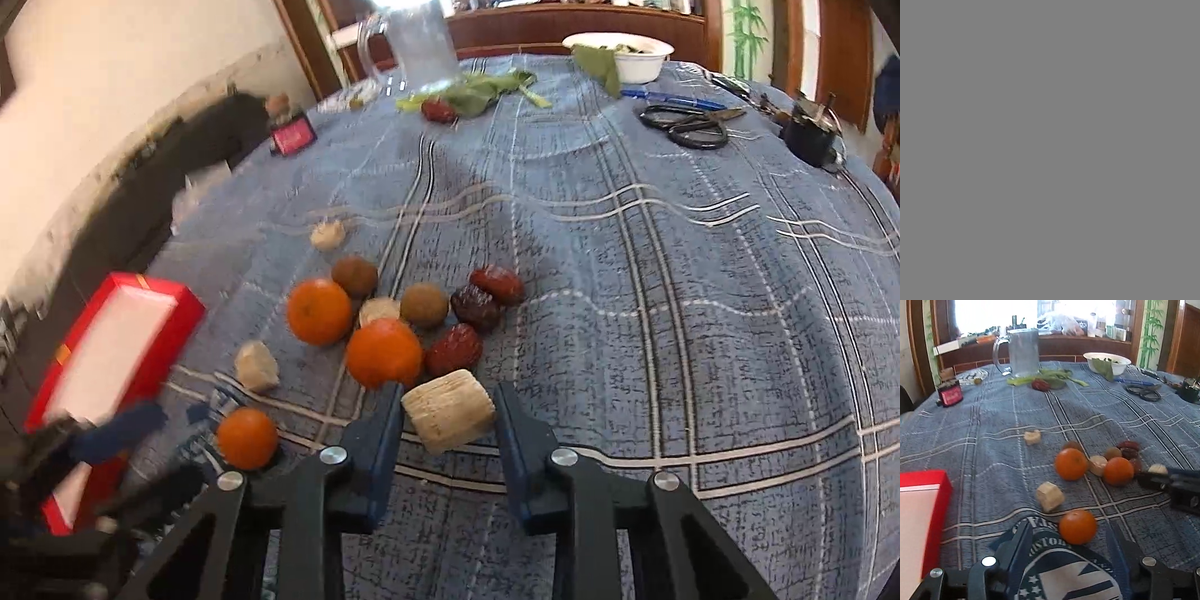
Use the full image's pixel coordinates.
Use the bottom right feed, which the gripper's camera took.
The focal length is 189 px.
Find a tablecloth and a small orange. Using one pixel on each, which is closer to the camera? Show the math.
Tablecloth: at (1132, 416), depth ≈ 31.8 cm
Small orange: at (1078, 527), depth ≈ 14.6 cm
Compare the depths: 14.6 < 31.8
Closer to the camera: small orange
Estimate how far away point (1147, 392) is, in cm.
43.5
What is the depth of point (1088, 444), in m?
0.26
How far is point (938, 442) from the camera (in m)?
0.26
